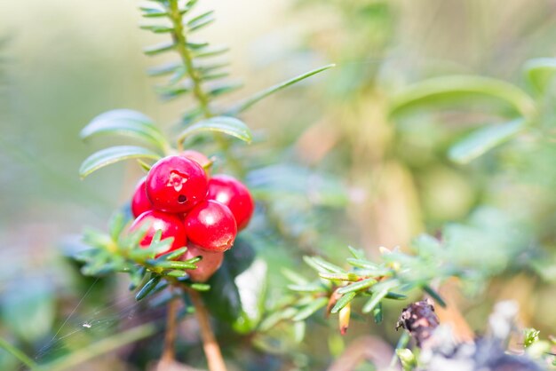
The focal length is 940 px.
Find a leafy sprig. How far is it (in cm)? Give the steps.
Position in the image: (136, 258)
Edge pixels: (83, 241), (205, 285)
Size in pixels = √((205 − 83)² + (285 − 241)²) = 130 px
Physical size ≈ 1.5 cm
Distance from the camera = focal length × physical size / size in pixels = 940 × 1.5 / 130 = 10.8 cm
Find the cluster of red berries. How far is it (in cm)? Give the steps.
Position in the image: (192, 209)
Edge pixels: (148, 173), (233, 243)
Size in pixels = √((233 − 148)² + (243 − 173)²) = 110 px
Physical size ≈ 1.3 cm
Distance from the camera = focal length × physical size / size in pixels = 940 × 1.3 / 110 = 11.1 cm
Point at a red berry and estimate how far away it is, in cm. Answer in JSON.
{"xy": [176, 185], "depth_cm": 11.2}
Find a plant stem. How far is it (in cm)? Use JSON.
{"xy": [170, 332], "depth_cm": 13.9}
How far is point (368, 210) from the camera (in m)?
0.205
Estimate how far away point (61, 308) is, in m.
0.169
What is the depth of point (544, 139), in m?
0.161
